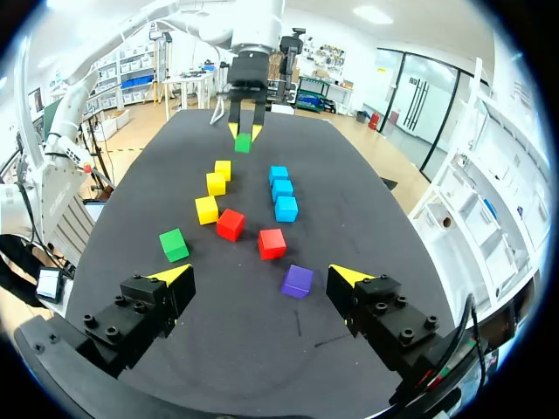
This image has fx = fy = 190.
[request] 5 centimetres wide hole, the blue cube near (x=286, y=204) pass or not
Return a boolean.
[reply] true
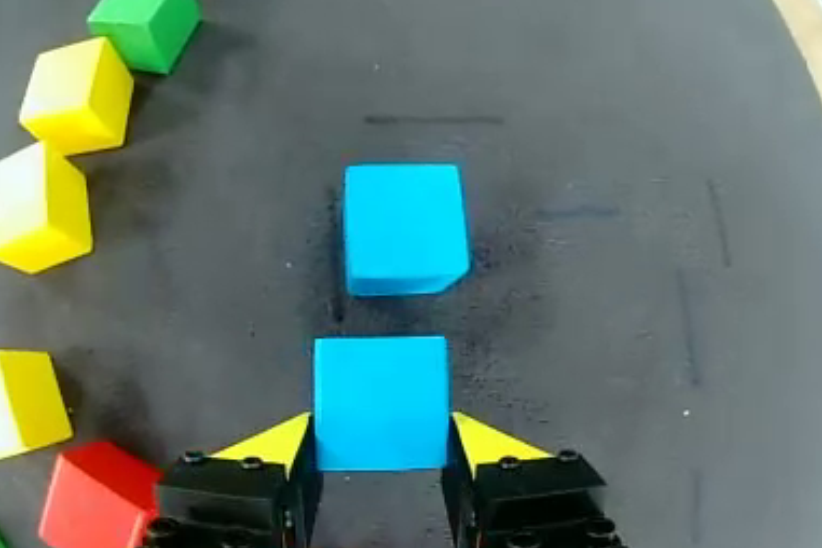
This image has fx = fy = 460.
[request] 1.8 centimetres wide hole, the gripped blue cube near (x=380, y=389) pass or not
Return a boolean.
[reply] false
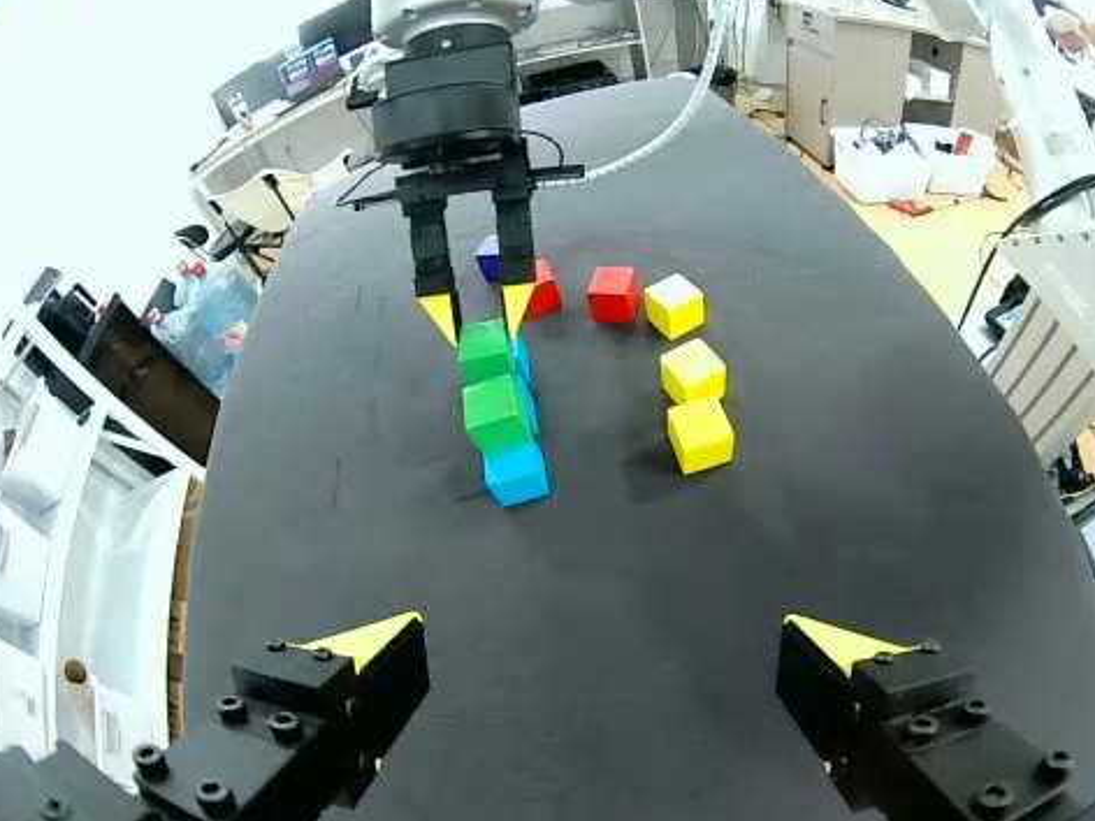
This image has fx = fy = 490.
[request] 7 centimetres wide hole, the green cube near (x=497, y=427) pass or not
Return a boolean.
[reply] true
